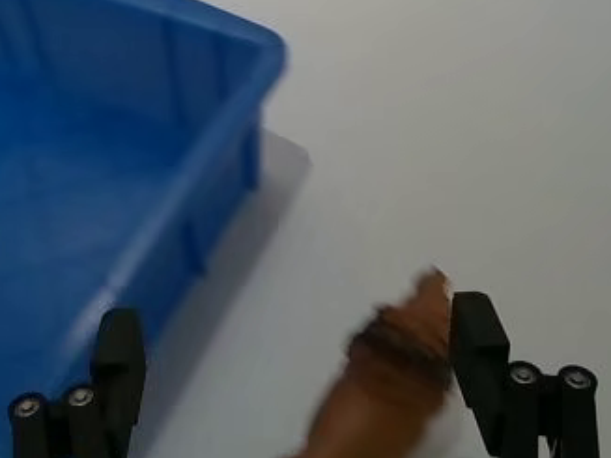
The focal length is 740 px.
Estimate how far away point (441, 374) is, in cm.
21.6
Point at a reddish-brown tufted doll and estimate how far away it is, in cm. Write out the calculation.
Location: (382, 389)
Endpoints: (344, 364), (433, 418)
Span in pixels = √((433 - 344)² + (418 - 364)²) = 104 px
True span ≈ 3.1 cm
Depth = focal length × true span / span in pixels = 740 × 3.1 / 104 = 22.1 cm
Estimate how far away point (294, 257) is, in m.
0.308
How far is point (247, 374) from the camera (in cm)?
27.6
